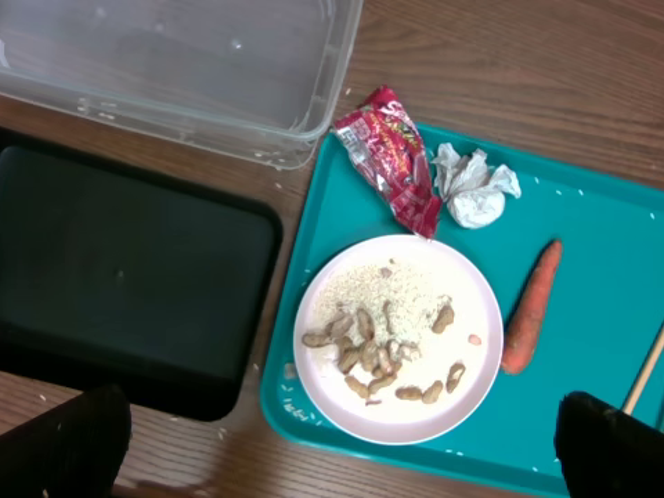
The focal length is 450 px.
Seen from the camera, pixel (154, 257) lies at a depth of 40.3 centimeters.
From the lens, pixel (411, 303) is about 39.9 centimeters away.
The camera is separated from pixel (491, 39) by 41.7 centimeters.
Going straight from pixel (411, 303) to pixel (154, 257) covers 23.2 centimeters.
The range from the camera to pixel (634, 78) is 42.3 centimeters.
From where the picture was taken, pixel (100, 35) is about 39.7 centimeters away.
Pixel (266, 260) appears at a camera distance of 40.6 centimeters.
